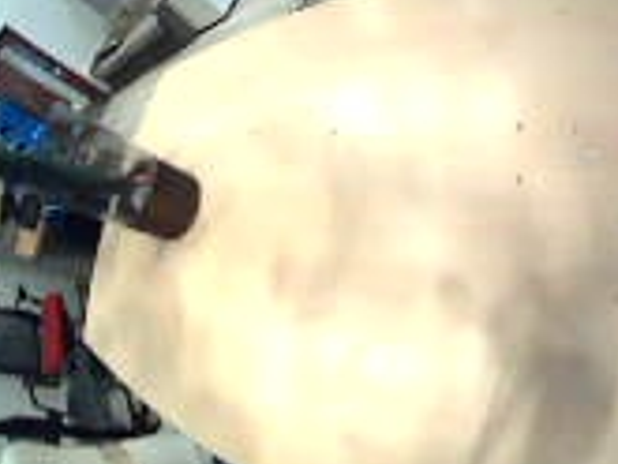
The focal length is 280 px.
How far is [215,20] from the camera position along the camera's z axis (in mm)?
2172

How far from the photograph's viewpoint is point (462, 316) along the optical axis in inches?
8.82

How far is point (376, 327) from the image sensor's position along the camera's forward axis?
0.261m

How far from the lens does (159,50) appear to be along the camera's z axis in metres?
2.543

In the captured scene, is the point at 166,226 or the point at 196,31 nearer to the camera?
the point at 166,226

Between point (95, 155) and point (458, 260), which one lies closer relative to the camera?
point (458, 260)

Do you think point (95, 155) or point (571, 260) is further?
point (95, 155)

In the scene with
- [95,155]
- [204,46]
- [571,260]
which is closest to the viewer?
[571,260]

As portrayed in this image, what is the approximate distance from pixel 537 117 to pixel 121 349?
731mm

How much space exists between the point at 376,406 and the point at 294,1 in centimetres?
244.0

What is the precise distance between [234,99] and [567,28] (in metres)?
0.535

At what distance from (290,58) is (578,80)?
427 millimetres

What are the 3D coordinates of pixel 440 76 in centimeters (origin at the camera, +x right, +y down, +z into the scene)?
(15.6, -18.6, 28.3)

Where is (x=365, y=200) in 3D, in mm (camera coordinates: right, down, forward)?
(60, -34, 297)

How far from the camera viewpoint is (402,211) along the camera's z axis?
0.898 ft

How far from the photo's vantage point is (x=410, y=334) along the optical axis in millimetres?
244

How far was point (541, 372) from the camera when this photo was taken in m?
0.177

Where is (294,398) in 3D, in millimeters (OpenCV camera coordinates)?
(-19, 181, 284)

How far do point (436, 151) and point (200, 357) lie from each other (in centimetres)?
39.4

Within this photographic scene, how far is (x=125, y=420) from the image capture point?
1.519 m

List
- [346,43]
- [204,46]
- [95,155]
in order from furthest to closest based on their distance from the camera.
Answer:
[204,46] > [346,43] > [95,155]

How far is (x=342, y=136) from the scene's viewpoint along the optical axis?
0.332 metres

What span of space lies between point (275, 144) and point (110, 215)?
0.249m
